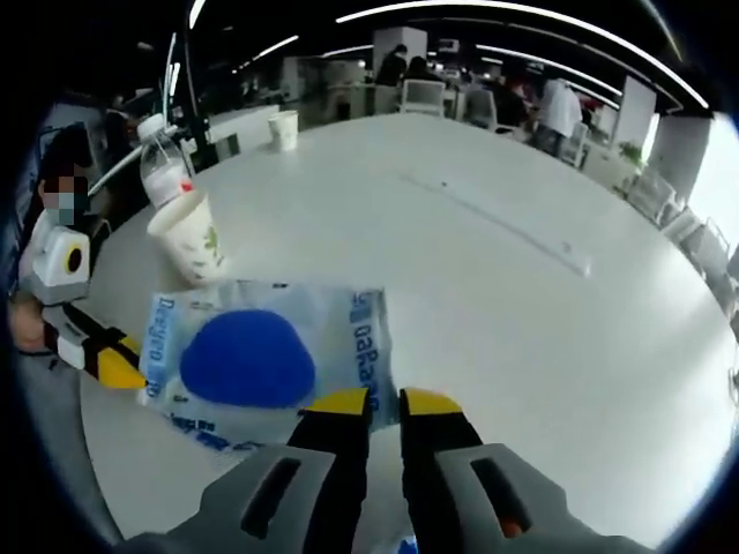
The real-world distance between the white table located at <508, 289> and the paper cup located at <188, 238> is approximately 0.286 m.
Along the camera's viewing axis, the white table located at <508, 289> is 0.204 m out.
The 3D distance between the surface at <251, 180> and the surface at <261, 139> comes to 1.651 m.
